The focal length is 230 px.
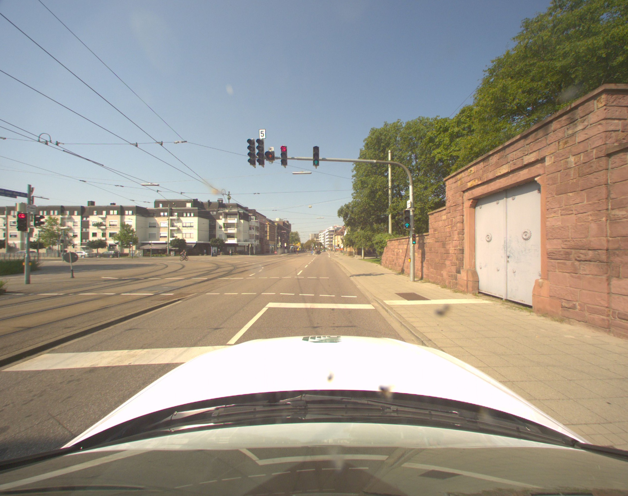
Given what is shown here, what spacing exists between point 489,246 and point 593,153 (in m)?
3.27

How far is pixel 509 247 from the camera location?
598 centimetres

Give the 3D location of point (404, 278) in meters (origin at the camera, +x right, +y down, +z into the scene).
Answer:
(4.21, 1.53, 11.48)

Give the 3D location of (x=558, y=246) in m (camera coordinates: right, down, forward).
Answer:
(4.55, 0.01, 4.44)

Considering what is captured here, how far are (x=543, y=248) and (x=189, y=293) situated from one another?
10.3 meters

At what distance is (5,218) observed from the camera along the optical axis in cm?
5868

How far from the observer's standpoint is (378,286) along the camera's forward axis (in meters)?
9.55

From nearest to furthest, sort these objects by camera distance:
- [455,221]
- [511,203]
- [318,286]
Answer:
1. [511,203]
2. [455,221]
3. [318,286]

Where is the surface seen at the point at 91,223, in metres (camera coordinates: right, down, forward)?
(-56.78, -5.74, 58.77)

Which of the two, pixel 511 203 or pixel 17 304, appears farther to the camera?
pixel 17 304

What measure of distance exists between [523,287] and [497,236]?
1469 millimetres

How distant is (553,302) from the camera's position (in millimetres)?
4532

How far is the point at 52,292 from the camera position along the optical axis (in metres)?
9.07

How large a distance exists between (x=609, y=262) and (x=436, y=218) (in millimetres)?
5887

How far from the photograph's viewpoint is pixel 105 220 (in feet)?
192

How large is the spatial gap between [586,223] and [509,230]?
209 cm

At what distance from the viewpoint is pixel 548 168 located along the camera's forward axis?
15.2ft

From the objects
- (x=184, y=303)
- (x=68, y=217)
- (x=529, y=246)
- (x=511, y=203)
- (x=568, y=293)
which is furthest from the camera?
(x=68, y=217)

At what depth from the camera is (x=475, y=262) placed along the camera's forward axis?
24.1 feet

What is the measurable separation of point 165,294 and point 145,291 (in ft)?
4.52

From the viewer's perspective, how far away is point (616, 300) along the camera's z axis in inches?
141

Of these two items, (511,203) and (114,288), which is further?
(114,288)

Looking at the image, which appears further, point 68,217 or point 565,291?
point 68,217
